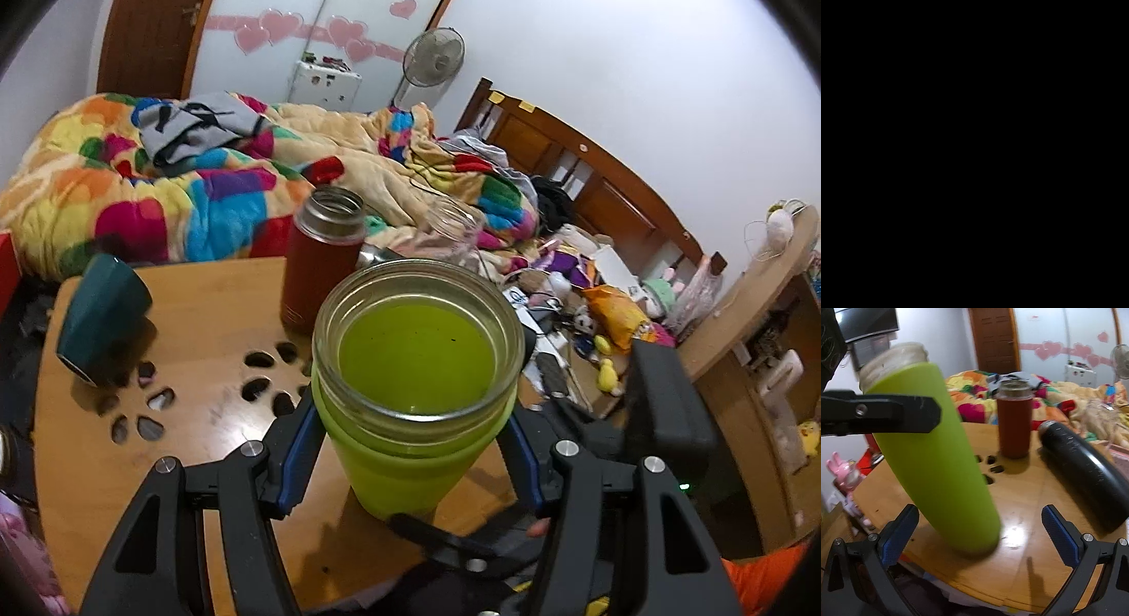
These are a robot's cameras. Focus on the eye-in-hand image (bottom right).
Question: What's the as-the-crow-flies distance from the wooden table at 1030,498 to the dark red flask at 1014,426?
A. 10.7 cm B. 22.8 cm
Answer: A. 10.7 cm

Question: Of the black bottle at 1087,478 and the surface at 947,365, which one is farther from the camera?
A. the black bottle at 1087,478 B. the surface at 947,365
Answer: B. the surface at 947,365

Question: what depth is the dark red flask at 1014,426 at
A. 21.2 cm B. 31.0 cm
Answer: A. 21.2 cm

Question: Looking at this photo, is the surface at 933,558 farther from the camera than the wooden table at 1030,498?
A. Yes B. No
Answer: B. No

